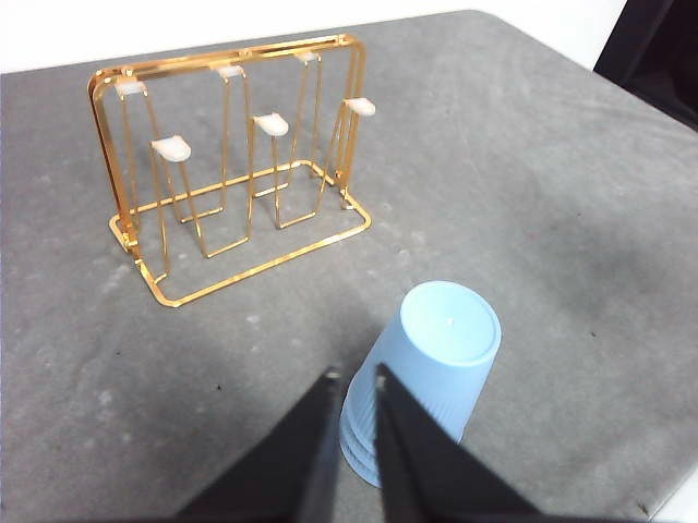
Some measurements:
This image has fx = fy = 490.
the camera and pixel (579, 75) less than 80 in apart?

yes

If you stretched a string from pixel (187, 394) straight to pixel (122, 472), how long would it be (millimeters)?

64 mm

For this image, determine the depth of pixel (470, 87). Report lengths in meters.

0.784 m

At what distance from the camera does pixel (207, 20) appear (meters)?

0.727 m

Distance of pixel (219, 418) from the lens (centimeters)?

36.3 cm

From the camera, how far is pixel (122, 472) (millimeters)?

329 mm

